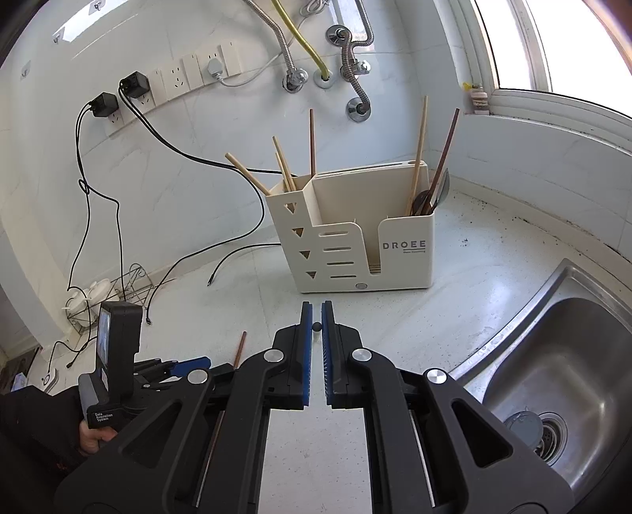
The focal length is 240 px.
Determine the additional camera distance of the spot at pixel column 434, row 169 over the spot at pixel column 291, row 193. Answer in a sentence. Along the optical axis, the spot at pixel column 434, row 169 lies beyond the spot at pixel column 291, row 193 by 34.6 cm.
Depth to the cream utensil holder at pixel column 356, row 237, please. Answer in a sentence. The cream utensil holder at pixel column 356, row 237 lies at roughly 30.5 cm from the camera.
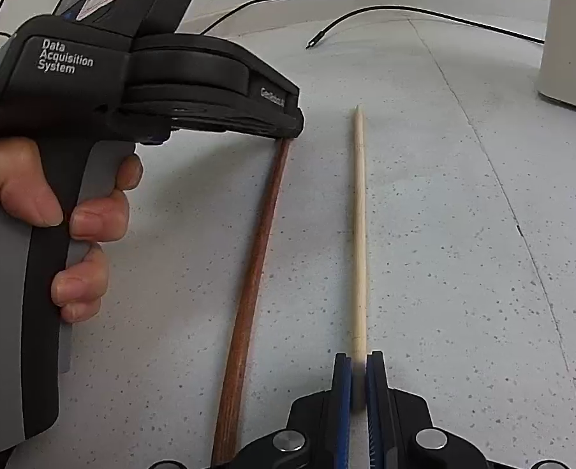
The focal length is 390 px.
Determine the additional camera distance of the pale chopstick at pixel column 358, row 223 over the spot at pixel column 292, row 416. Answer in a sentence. Along the optical axis, the pale chopstick at pixel column 358, row 223 lies beyond the spot at pixel column 292, row 416 by 8.9 cm.
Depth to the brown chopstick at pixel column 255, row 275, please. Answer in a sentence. The brown chopstick at pixel column 255, row 275 lies at roughly 16.9 cm from the camera.
